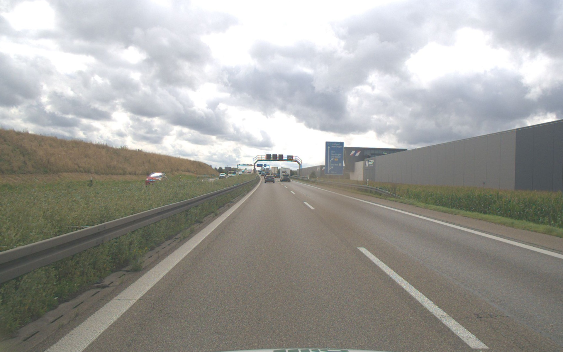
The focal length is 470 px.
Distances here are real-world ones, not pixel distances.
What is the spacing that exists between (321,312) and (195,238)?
6.85m

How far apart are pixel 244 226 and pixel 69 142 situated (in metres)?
59.4

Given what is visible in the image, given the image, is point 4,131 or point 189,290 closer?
point 189,290

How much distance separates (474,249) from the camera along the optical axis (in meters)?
10.1

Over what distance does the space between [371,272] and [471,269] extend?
1823 millimetres

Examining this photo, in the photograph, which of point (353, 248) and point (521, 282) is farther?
point (353, 248)

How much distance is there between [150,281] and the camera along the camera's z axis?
691 cm

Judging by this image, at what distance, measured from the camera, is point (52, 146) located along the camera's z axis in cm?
5808

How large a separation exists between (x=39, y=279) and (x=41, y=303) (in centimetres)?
34

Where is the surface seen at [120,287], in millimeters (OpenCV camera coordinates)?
(-2300, 1508, 6568)

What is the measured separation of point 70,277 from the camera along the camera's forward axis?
6127 millimetres

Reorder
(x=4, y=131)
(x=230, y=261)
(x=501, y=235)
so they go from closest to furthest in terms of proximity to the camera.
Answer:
(x=230, y=261), (x=501, y=235), (x=4, y=131)

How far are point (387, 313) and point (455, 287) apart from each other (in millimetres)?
1766

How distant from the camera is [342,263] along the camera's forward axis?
8.36 m

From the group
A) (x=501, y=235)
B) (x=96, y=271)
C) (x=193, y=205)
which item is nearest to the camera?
(x=96, y=271)

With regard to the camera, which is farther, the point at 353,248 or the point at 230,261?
the point at 353,248

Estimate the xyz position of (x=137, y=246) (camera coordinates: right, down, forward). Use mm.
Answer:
(-2618, 1237, 8346)

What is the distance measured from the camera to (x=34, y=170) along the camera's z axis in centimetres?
4540

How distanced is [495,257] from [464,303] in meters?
3.94

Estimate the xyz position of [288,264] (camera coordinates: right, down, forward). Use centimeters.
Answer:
(4, 151, 821)

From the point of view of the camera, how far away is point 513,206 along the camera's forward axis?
28710mm

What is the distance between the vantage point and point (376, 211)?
67.5ft

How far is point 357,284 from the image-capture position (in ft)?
22.2
